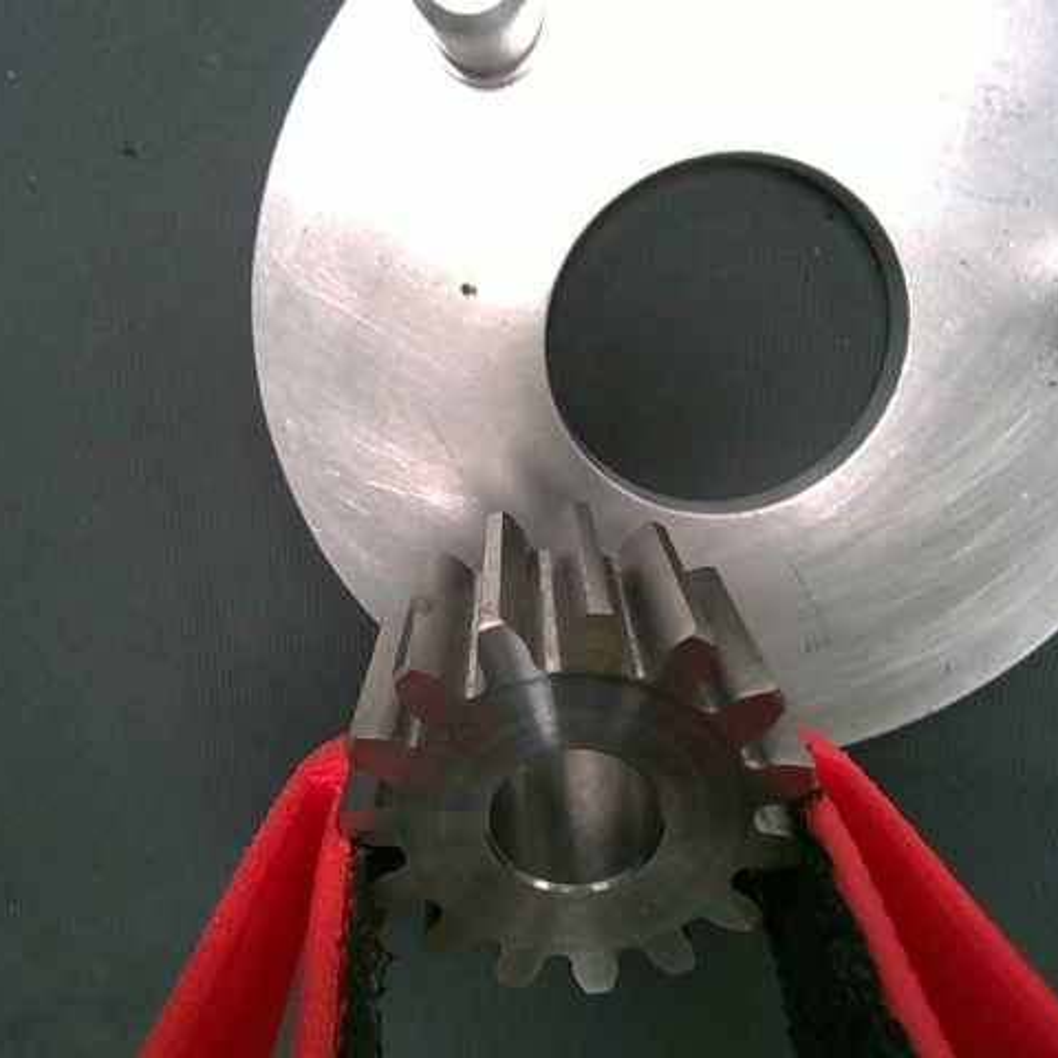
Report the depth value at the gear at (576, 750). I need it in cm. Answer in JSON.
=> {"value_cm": 7.7}
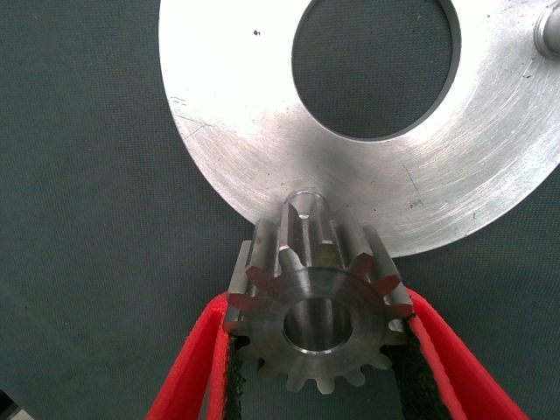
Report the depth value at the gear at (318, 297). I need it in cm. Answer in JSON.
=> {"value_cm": 7.2}
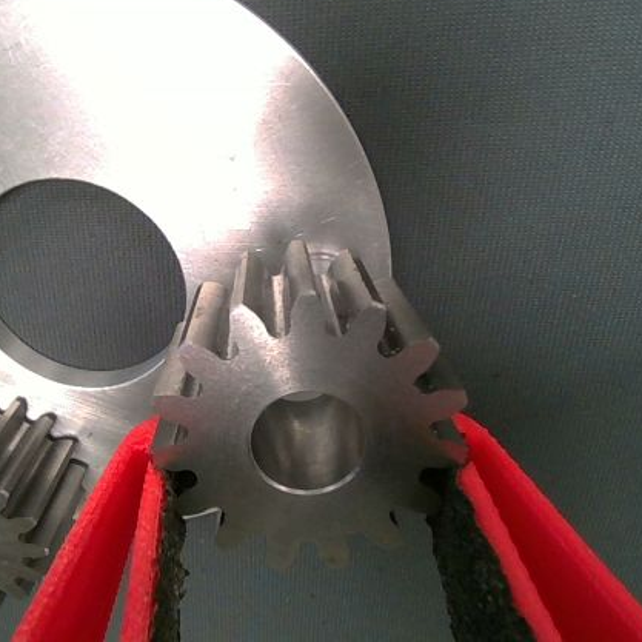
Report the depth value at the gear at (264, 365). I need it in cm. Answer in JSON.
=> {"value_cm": 7.3}
